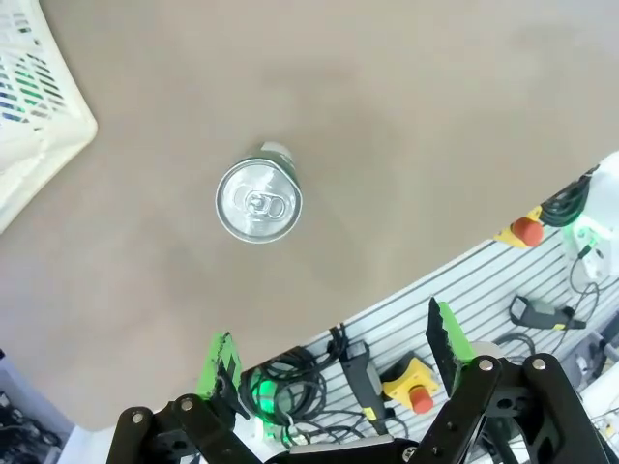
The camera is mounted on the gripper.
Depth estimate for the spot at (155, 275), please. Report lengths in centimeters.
Maybe 36.3 cm.
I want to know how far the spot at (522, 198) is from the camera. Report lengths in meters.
Looks like 0.365 m.
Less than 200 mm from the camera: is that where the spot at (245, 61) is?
No.
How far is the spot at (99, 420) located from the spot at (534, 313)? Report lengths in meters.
That's roughly 0.789 m.
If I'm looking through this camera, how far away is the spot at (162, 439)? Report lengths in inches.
About 3.5 in from the camera.
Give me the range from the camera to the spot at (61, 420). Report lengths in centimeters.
About 146.0 cm from the camera.
